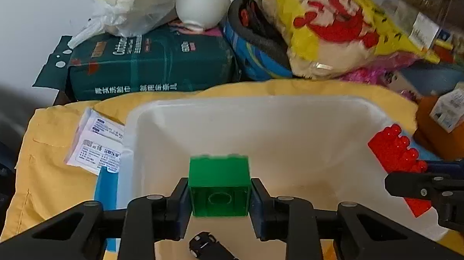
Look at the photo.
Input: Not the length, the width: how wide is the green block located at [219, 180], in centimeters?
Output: 2.9 cm.
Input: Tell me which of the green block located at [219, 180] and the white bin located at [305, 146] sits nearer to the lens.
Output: The green block.
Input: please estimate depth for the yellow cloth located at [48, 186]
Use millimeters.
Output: 310 mm.
